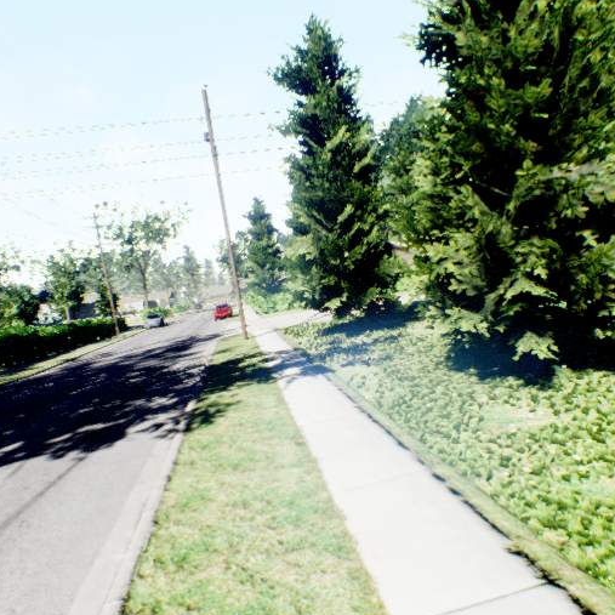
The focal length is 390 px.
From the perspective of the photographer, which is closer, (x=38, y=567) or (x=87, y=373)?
(x=38, y=567)

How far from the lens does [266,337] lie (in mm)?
18984

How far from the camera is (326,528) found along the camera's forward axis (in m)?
3.55

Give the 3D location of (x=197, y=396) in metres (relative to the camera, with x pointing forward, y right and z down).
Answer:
(9.36, -2.70, 2.18)

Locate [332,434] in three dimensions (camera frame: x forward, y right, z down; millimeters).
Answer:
(5755, 382, 1929)

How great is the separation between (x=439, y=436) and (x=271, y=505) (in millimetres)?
2592

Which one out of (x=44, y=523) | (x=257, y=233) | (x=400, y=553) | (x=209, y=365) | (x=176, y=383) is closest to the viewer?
(x=400, y=553)

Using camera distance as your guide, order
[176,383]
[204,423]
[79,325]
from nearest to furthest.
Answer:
[204,423] → [176,383] → [79,325]

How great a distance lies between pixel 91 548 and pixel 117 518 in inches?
20.9

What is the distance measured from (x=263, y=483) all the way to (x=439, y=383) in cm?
437

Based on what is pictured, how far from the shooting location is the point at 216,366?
42.5 feet

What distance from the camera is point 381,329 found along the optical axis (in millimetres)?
16285

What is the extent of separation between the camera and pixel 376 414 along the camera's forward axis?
20.7 feet

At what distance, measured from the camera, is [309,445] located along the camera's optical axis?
18.0 feet

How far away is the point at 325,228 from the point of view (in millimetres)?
16148

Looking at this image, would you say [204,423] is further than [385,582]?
Yes

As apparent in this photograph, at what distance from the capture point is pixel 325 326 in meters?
20.1

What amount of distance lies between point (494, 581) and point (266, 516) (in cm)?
214

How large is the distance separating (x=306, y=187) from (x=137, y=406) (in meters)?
9.88

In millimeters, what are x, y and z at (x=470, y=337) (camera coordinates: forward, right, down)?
(6737, 2822, 543)

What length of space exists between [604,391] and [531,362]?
1337 millimetres

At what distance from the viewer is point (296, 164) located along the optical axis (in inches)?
592

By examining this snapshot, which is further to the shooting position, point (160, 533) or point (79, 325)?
point (79, 325)
